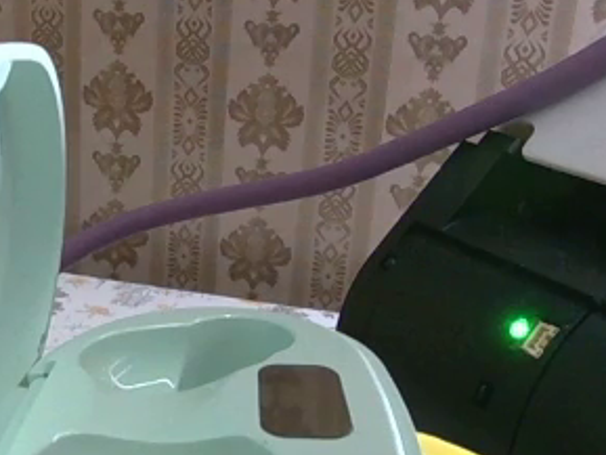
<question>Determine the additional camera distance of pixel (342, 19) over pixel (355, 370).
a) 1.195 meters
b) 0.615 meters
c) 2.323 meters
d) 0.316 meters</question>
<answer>b</answer>
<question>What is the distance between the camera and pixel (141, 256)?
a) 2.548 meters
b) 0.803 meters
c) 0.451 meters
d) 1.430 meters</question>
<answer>b</answer>
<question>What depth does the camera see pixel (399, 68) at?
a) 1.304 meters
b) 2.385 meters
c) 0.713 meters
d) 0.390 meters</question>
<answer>c</answer>
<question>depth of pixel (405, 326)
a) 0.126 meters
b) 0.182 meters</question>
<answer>b</answer>
